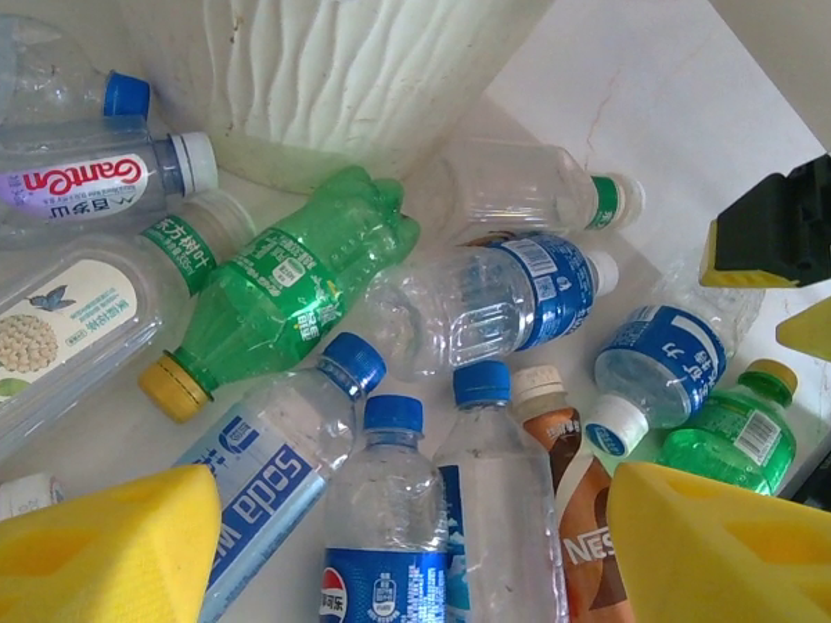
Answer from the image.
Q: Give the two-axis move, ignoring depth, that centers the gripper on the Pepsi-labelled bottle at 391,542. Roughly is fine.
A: left 0 in and down 5 in
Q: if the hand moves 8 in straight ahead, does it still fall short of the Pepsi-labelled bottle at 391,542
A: no
